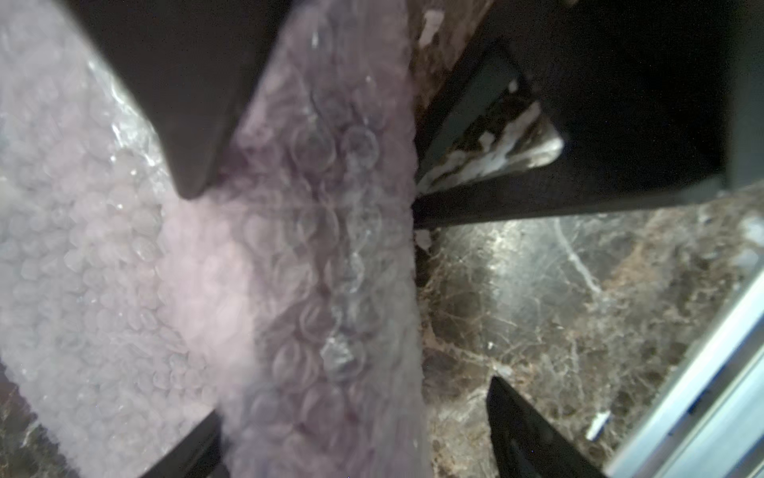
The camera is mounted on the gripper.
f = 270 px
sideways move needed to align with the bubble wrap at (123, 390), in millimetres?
137 mm left.
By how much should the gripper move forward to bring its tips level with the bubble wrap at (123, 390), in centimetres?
3.3 cm.
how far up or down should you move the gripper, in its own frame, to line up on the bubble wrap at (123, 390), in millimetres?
48 mm down.
